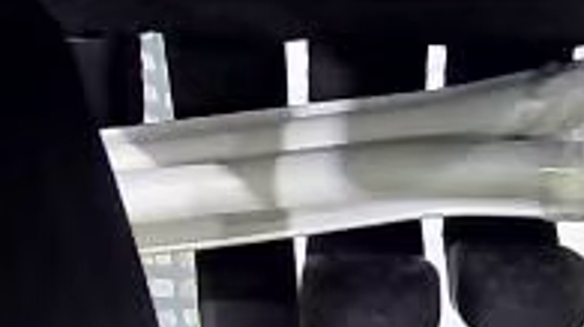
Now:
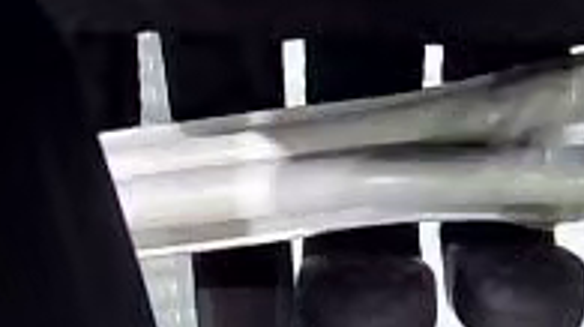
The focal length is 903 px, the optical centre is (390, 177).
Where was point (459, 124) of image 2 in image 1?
moved
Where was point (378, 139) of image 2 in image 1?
moved
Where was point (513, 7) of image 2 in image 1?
on the gripper
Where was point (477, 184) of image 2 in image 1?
moved
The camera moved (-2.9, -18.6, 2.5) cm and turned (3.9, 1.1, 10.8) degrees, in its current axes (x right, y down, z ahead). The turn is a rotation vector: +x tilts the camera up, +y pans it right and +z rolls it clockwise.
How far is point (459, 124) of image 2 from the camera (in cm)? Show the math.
Match in image 1: it moved, so can't triangulate
Depth by eye ≈ 9.0 cm
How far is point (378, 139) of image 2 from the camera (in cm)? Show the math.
Match in image 1: it moved, so can't triangulate
Depth by eye ≈ 9.1 cm
